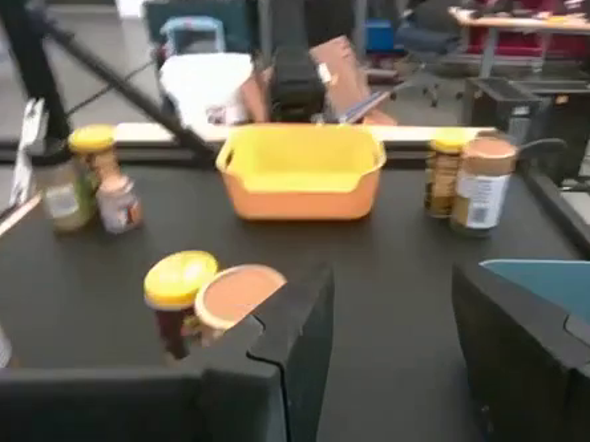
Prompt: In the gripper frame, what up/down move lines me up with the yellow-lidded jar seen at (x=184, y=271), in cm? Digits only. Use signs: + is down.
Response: 9.5

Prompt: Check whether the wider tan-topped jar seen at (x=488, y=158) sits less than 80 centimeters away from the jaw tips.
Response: yes

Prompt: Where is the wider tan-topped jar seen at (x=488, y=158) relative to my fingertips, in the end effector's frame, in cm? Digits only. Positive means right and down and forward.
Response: [14.2, 6.5, 37.6]

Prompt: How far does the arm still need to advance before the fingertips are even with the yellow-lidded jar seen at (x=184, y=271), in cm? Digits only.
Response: 17.2

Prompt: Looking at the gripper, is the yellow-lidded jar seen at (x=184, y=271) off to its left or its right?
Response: left

